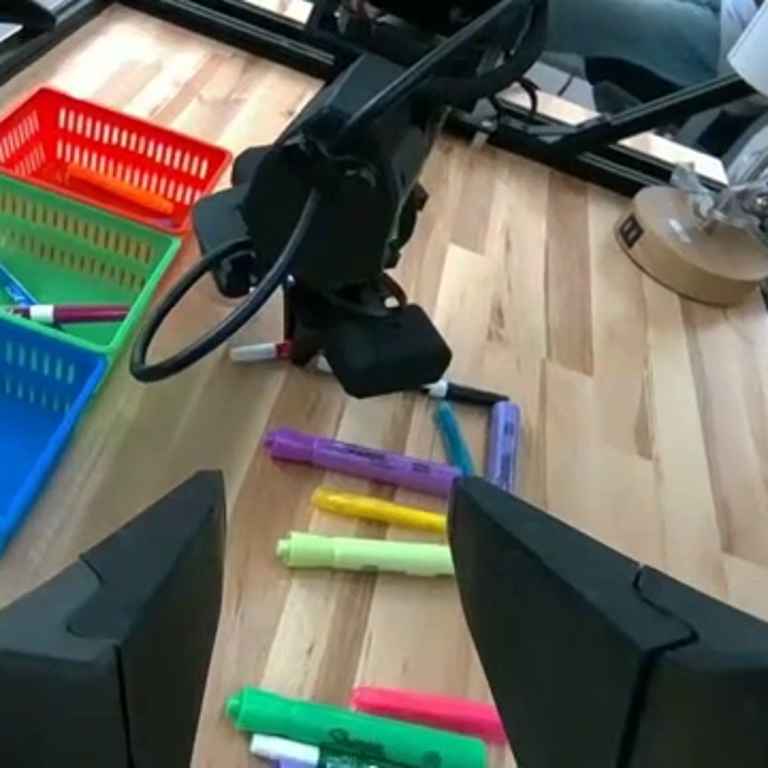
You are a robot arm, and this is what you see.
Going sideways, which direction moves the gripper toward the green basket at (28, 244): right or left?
left

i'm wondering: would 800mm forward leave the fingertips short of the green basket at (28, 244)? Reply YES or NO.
NO

